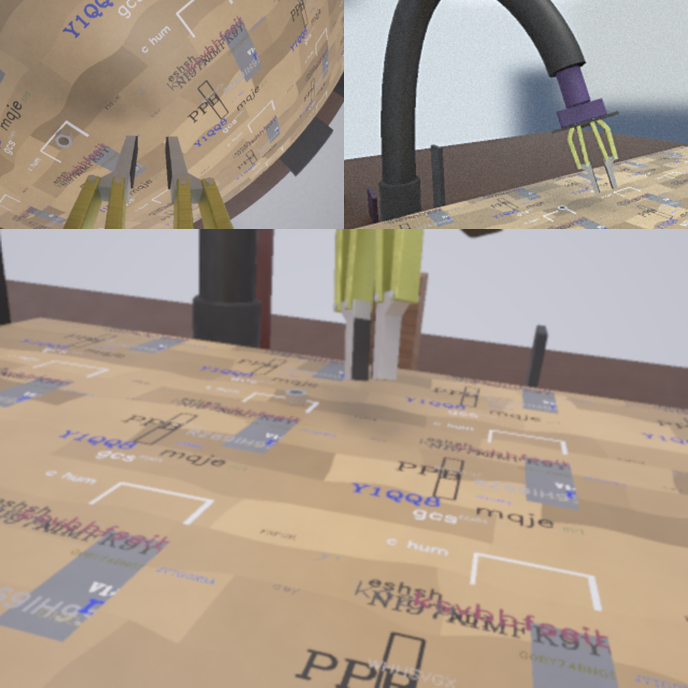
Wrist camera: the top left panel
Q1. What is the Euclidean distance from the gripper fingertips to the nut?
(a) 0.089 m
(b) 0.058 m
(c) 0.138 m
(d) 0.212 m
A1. (a) 0.089 m

